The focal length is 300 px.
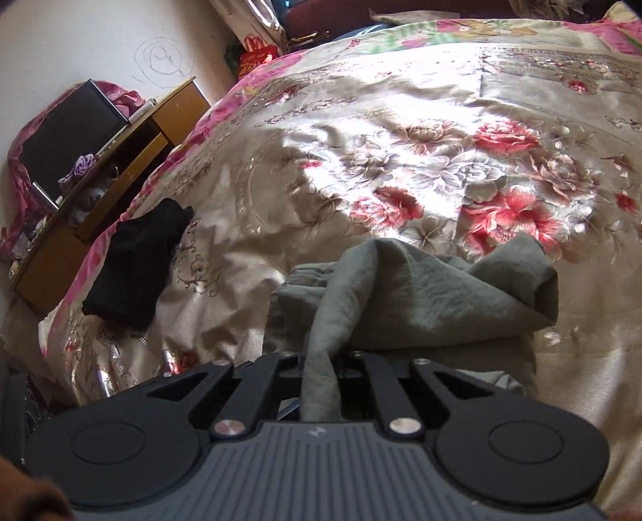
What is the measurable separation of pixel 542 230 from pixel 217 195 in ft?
1.525

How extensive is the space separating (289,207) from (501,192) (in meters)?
0.244

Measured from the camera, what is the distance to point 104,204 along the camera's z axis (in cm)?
100.4

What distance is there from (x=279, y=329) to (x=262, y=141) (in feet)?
1.413

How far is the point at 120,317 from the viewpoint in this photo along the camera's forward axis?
383mm

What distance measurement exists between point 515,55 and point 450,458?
2.493 ft

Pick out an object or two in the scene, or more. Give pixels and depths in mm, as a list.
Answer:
- wooden bedside cabinet [100,192]: 1015 mm
- pants [401,281]: 145 mm
- black folded garment [137,265]: 416 mm

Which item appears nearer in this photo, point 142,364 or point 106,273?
point 142,364

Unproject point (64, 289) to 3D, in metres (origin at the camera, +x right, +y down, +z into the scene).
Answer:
(-1.027, 0.083, 0.897)

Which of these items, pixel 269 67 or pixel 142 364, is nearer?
pixel 142 364

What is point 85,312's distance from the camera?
41.3 centimetres

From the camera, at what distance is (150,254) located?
41.9 cm

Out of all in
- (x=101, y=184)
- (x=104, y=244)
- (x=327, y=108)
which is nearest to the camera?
(x=327, y=108)

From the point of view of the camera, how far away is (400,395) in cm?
6.9

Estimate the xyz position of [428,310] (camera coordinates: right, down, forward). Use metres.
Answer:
(0.054, 0.020, 0.138)

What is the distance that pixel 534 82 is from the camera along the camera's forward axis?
13.84 inches

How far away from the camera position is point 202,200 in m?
0.502

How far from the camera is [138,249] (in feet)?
1.412
